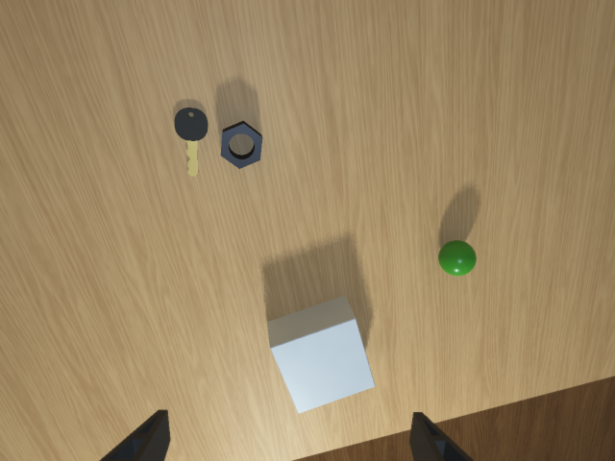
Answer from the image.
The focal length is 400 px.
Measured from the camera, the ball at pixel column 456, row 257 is 382 mm away.
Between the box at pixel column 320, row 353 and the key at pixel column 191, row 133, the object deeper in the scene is the box.
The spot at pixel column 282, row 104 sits 330 mm from the camera.
